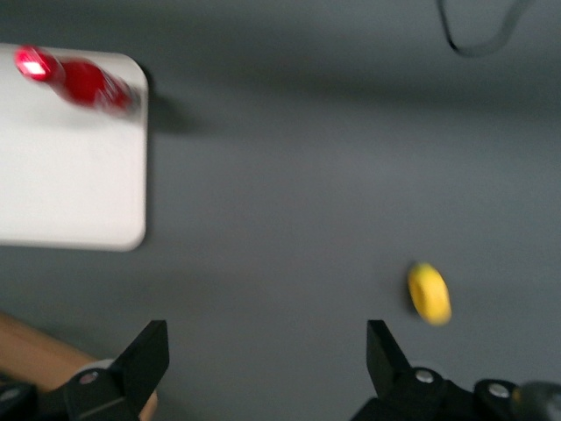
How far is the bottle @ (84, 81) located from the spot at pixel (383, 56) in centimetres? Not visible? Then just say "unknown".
Around 39.6 centimetres.
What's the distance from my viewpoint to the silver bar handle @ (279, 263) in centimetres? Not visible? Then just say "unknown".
unknown
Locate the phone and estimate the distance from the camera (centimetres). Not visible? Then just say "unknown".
unknown
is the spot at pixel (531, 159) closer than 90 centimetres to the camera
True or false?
True.
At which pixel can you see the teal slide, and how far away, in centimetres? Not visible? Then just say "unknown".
unknown
